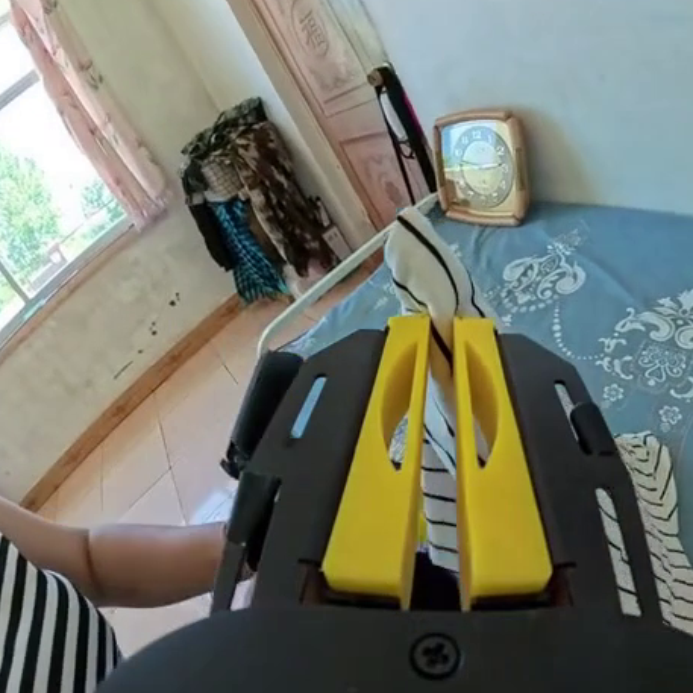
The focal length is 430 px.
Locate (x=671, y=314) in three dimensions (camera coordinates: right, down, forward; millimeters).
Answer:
(706, -66, 752)

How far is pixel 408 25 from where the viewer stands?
4.210ft

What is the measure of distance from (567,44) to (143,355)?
3709 mm

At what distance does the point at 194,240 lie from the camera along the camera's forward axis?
11.537 ft

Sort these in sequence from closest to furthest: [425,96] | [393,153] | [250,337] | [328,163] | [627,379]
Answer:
[627,379], [425,96], [393,153], [328,163], [250,337]

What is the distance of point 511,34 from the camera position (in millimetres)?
998

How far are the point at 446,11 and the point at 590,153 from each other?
678 millimetres

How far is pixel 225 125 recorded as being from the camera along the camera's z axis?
8.785ft

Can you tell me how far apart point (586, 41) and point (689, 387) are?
92.9 cm

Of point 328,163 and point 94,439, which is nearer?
point 328,163

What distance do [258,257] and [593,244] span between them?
8.275ft

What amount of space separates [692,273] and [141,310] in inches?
147.52

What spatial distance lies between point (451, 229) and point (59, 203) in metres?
3.31

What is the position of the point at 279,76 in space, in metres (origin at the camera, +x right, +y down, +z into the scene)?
(-0.481, -1.664, 2.363)

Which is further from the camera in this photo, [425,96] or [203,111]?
[203,111]

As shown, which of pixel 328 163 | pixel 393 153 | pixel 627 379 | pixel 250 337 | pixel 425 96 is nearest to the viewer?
pixel 627 379

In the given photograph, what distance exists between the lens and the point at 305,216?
2.87m

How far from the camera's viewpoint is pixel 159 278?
3.49m

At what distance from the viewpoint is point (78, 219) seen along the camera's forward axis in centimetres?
318.5

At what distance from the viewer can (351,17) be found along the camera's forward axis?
1.55 meters

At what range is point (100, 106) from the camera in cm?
283.4

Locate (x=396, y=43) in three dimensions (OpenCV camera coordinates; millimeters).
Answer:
(148, -1175, 1401)

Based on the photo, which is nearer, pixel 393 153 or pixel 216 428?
pixel 393 153
